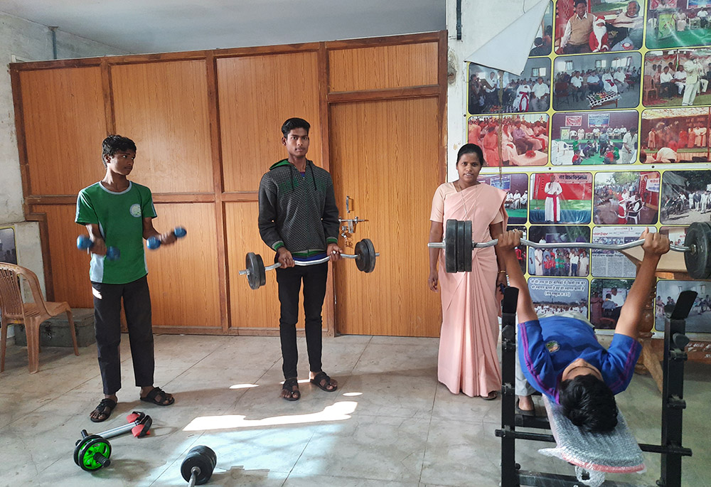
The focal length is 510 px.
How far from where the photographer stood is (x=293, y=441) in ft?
8.66

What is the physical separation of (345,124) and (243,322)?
1.98 meters

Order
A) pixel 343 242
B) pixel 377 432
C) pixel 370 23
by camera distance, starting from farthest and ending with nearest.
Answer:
pixel 370 23 > pixel 343 242 > pixel 377 432

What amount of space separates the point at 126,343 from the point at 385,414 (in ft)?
8.74

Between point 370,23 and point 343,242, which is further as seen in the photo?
point 370,23

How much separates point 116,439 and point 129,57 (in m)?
3.22

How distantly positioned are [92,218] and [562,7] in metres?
3.38

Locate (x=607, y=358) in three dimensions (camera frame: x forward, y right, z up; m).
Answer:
(1.92, 0.96, -0.44)

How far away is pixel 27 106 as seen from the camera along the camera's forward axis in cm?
462

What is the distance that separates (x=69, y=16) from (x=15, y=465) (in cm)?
385

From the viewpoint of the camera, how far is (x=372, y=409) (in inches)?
117

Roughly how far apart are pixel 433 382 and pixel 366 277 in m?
1.23

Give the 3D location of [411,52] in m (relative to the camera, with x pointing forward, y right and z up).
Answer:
(3.96, 0.44, 1.49)

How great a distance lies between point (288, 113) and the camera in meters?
4.25

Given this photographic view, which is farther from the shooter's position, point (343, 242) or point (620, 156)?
point (343, 242)

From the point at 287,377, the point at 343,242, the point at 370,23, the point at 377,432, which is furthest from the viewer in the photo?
the point at 370,23

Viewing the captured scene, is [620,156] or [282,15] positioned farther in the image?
[282,15]

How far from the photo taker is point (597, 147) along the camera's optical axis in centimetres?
366

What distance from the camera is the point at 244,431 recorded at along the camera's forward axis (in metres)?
2.76

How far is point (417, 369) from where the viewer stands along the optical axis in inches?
142

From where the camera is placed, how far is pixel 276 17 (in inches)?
188

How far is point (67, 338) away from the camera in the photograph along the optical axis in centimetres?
427

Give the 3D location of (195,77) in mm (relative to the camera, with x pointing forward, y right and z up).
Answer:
(4340, -1377, 1422)
